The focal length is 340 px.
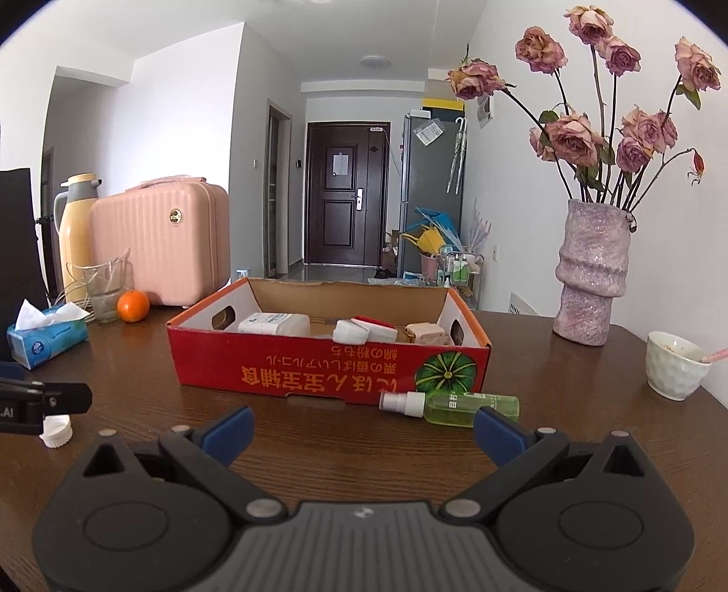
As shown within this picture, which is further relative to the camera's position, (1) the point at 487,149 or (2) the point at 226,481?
(1) the point at 487,149

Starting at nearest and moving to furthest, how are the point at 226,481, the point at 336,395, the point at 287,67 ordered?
the point at 226,481 → the point at 336,395 → the point at 287,67

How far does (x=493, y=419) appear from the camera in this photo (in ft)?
0.374

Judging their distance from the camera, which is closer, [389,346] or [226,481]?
[226,481]

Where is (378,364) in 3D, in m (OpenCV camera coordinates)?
(0.012, 0.032, 0.306)

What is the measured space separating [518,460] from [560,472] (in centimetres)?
1.8

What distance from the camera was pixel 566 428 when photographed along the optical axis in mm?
288

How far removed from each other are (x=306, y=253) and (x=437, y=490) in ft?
16.070

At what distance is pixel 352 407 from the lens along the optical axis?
325mm

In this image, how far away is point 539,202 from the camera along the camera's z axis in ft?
3.834

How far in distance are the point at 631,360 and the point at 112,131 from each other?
13.625ft

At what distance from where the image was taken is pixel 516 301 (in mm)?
1405

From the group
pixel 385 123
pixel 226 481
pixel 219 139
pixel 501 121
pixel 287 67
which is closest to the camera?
pixel 226 481

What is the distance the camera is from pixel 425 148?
268.3 cm

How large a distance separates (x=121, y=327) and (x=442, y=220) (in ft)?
7.886

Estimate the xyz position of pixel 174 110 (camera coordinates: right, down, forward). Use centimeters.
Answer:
(-174.2, -198.9, 224.1)

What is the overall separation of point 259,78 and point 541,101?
9.176ft

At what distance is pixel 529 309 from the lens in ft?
4.099

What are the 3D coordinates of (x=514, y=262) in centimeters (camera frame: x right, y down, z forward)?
(70.7, -31.6, 147.7)

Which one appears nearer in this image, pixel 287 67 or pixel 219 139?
pixel 219 139

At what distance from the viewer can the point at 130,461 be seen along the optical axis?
2.40 inches

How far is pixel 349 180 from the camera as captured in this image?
14.585 feet

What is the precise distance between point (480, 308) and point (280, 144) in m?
3.239
